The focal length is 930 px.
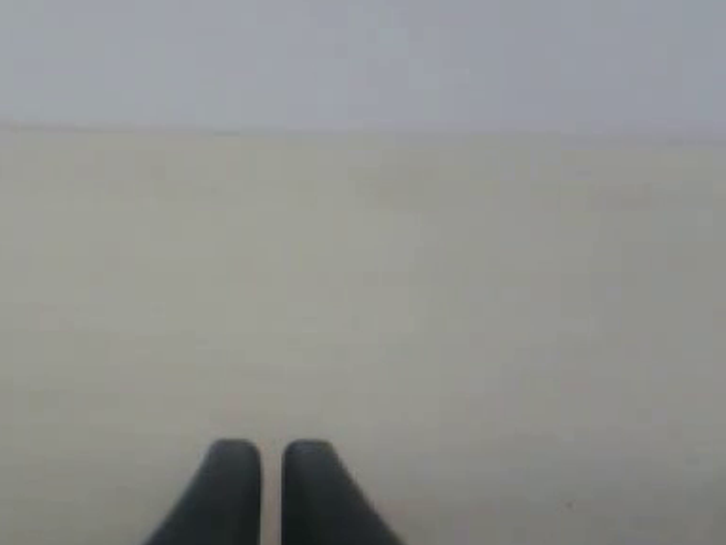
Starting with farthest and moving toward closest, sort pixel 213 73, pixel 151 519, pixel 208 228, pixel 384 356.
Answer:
pixel 213 73, pixel 208 228, pixel 384 356, pixel 151 519

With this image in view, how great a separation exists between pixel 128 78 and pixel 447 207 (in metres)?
0.24

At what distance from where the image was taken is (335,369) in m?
0.45

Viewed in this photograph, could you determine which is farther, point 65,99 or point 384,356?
point 65,99

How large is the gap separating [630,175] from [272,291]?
10.99 inches

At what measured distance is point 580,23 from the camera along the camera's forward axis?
629 mm

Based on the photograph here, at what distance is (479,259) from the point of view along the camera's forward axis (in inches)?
21.56

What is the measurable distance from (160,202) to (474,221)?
197 mm

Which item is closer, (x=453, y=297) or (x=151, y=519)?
(x=151, y=519)

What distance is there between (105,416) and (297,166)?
27.5cm

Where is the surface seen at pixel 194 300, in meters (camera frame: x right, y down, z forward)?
(-0.090, 0.015, 0.494)

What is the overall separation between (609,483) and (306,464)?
32.1 centimetres

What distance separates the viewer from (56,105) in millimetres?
649

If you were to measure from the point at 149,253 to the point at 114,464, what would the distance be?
17.3cm

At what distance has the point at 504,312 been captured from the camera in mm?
502

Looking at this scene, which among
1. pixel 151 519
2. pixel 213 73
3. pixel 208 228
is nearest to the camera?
pixel 151 519

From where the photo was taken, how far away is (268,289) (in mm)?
507

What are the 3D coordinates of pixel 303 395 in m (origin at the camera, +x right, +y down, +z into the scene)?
(-0.028, 0.057, 0.432)

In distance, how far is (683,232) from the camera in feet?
1.92

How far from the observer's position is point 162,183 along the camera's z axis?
60.6cm

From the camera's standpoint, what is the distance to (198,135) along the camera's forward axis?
0.67 metres

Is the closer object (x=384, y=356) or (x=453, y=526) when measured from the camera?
(x=453, y=526)

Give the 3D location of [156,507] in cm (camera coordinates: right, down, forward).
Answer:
(-8.2, 9.4, 36.8)
